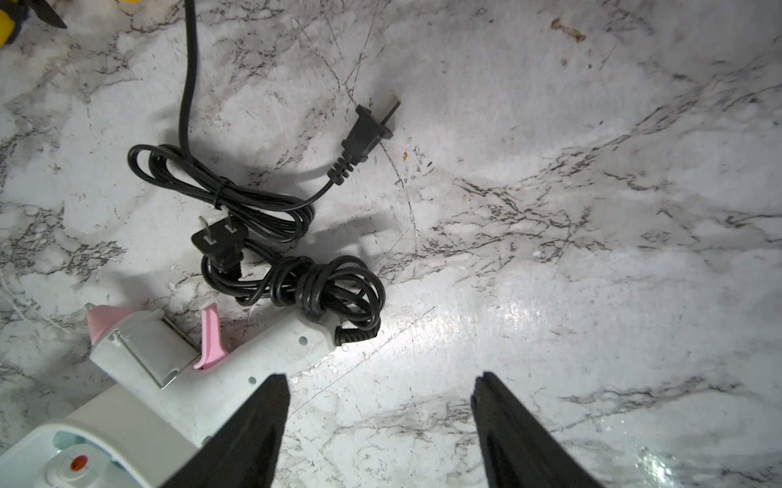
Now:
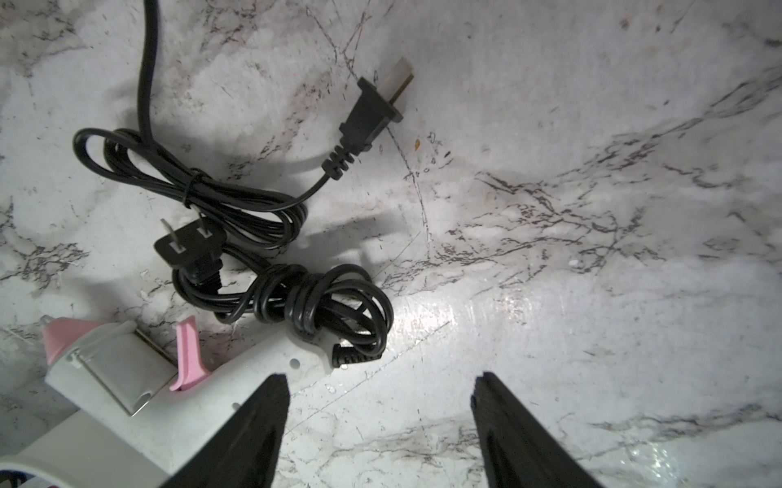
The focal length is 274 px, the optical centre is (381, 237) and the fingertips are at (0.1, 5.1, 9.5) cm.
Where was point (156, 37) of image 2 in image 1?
[195, 71]
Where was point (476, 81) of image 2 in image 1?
[451, 106]
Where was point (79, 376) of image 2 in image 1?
[118, 353]
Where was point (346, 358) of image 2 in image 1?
[347, 338]
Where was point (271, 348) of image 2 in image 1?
[282, 328]
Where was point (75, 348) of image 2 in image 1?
[116, 330]
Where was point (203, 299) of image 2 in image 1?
[226, 285]
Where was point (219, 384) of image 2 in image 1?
[238, 361]
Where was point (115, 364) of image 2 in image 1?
[148, 344]
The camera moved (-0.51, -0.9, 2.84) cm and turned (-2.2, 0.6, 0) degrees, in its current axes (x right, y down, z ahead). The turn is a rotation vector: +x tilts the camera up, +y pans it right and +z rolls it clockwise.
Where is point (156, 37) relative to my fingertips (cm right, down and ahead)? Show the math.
Same point in image 1: (195, 71)
Lens distortion: small
With the camera's turn undone = (195, 71) rotated by (2.2, -0.6, 0) degrees = (186, 55)
Disparity in x = 186 - 156 = 30 px
Pixels from centre = 186 - 381 = -195 px
Depth = (focal length * move right - pixels from centre * move ahead) / disparity = (274 * (-0.51) - (-195) * 2.84) / 30 = (-139.74 - (-553.8)) / 30 = 414.06 / 30 = 13.8 cm
Right of the camera: about -11.4 cm
Down from the camera: about -9.4 cm
From the fingertips = (right, down, depth) - fingertips = (-11.4, -9.4, 13.8) - (0.1, 5.1, 9.5) = (-11.5, -14.5, 4.3) cm
Between the fingers? no
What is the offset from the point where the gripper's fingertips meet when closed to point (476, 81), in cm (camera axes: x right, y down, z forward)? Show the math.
Same point in image 1: (451, 106)
Lens distortion: small
With the camera's turn undone = (451, 106) rotated by (2.2, -0.6, 0) degrees = (449, 93)
Disparity in x = 449 - 476 = -27 px
Pixels from centre = 449 - 381 = 68 px
Depth = (focal length * move right - pixels from centre * move ahead) / disparity = (274 * (-0.51) - 68 * 2.84) / (-27) = (-139.74 - 193.12) / (-27) = -332.86 / (-27) = 12.3 cm
Right of the camera: about 4.3 cm
Down from the camera: about -6.5 cm
From the fingertips = (right, down, depth) - fingertips = (4.3, -6.5, 12.3) - (0.1, 5.1, 9.5) = (4.2, -11.6, 2.8) cm
Between the fingers? no
